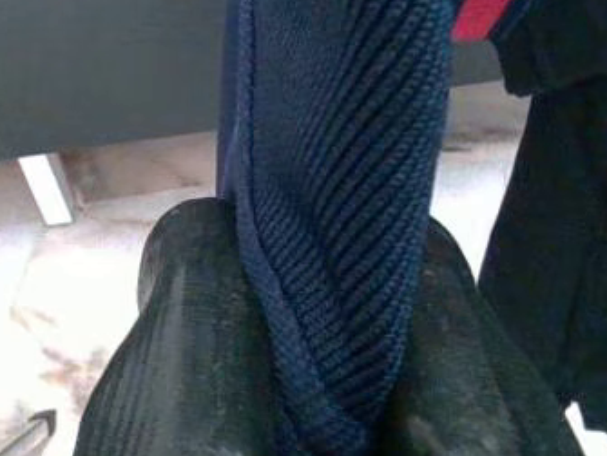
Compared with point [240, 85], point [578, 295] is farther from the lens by 16.6 inches.
